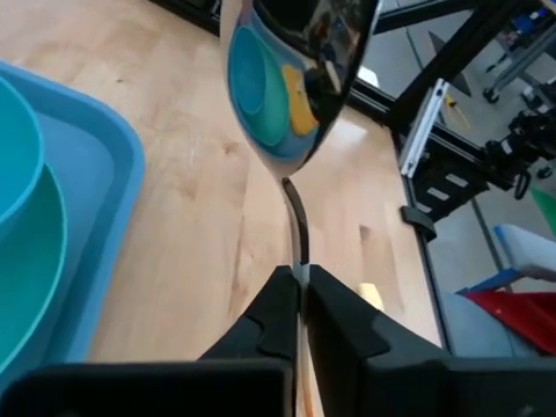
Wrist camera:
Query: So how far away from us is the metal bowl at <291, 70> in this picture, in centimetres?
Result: 8.7 cm.
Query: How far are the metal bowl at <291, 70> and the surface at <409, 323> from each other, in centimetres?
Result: 35.6 cm.
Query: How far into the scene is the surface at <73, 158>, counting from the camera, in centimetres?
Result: 29.7 cm.
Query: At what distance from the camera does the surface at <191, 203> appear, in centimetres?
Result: 33.4 cm.
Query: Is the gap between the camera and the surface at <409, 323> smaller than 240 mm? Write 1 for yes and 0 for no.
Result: 0
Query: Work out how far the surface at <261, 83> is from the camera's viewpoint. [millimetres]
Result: 95 mm.
